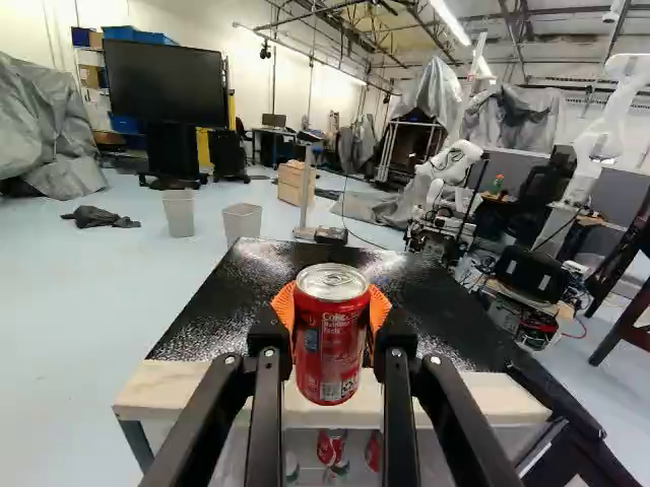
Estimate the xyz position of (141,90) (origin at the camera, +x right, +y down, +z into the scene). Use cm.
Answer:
(-254.3, -215.3, 311.7)

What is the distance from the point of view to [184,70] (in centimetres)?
301.7

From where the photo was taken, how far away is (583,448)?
22.6cm

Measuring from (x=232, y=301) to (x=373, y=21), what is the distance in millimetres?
8262

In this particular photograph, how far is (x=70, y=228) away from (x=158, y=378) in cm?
298.2

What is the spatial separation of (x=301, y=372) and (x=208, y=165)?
18.334 ft

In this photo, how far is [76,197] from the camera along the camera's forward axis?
9.771 ft

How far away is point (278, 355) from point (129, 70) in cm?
457.9

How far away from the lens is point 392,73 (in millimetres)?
7773

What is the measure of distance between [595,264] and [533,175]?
115.6 centimetres

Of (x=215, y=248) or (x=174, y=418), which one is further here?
(x=215, y=248)

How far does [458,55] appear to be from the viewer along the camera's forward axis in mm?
6397

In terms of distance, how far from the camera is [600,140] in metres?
1.19

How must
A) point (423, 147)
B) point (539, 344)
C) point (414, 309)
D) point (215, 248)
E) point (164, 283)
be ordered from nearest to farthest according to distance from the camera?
point (414, 309) < point (539, 344) < point (164, 283) < point (215, 248) < point (423, 147)

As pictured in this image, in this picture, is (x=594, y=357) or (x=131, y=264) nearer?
(x=594, y=357)

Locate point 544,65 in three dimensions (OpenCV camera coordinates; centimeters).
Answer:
(531.3, -480.7, 596.4)

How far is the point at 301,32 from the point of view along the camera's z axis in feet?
20.17

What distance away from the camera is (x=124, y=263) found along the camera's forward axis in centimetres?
179.6

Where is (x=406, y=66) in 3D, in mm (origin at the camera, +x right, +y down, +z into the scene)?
(2172, -5732, 7336)

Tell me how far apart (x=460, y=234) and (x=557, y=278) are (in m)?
0.96

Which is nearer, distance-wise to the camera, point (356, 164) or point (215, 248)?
point (215, 248)

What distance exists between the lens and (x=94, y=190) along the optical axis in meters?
3.21

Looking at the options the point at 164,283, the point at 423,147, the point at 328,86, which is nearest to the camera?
the point at 164,283
